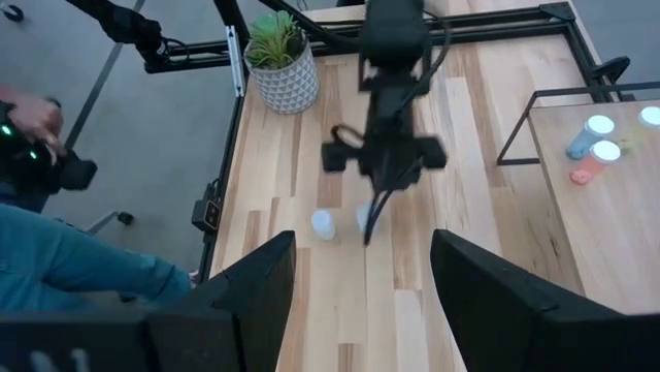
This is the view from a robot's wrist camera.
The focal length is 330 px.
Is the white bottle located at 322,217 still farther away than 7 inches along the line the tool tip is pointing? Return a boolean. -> True
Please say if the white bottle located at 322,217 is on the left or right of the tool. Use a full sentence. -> Horizontally, the white bottle located at 322,217 is offset from the gripper to the left.
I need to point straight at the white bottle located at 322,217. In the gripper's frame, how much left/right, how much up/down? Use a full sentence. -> The sideways and vertical offset from the gripper's axis to the white bottle located at 322,217 is 1.3 inches to the left and 7.2 inches down.
